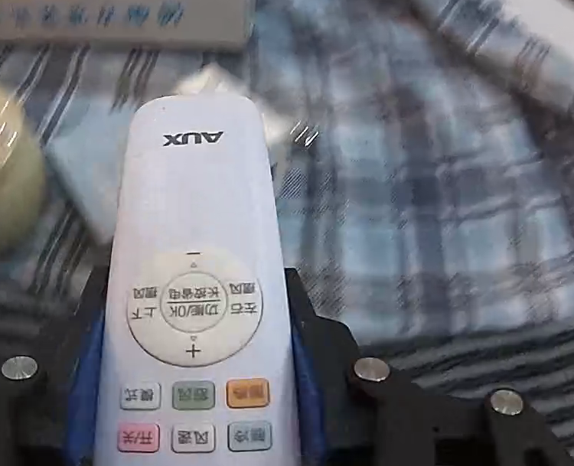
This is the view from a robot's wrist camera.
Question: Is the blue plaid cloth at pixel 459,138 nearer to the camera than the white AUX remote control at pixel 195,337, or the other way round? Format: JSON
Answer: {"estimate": "white AUX remote control"}

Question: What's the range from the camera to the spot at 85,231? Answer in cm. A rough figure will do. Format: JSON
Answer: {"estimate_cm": 18}

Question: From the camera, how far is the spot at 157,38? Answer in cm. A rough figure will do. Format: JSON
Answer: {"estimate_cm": 24}

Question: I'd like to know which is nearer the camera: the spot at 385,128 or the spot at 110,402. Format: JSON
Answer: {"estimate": "spot at 110,402"}

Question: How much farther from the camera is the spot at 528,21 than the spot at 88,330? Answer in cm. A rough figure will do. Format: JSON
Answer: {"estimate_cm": 25}

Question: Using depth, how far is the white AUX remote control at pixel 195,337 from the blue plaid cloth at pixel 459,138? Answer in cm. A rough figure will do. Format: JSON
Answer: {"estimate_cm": 18}

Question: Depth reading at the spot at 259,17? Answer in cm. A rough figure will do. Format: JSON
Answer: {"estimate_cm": 28}

